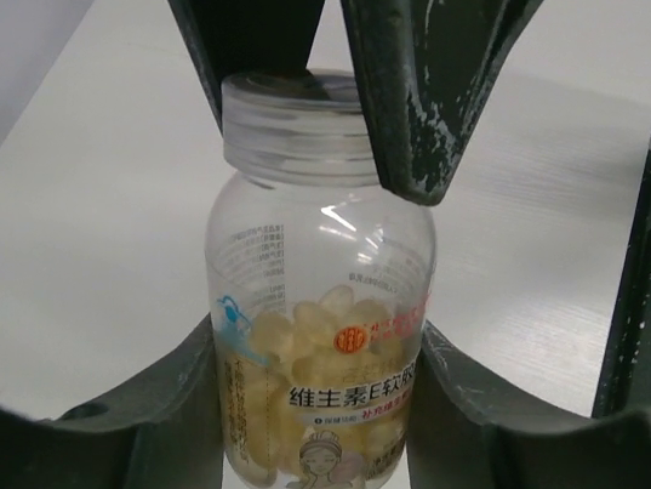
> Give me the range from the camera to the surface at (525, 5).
7.5 centimetres from the camera.
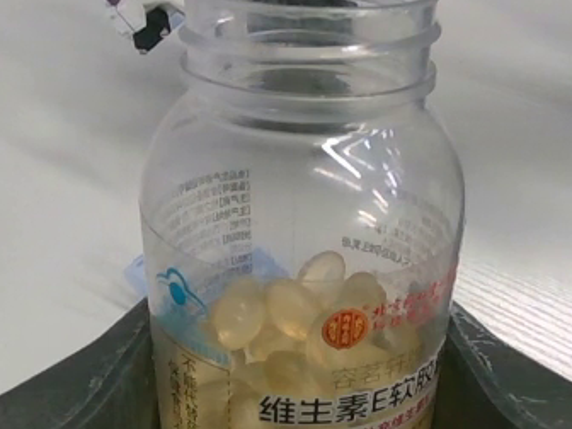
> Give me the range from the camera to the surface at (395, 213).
9.1 centimetres from the camera.
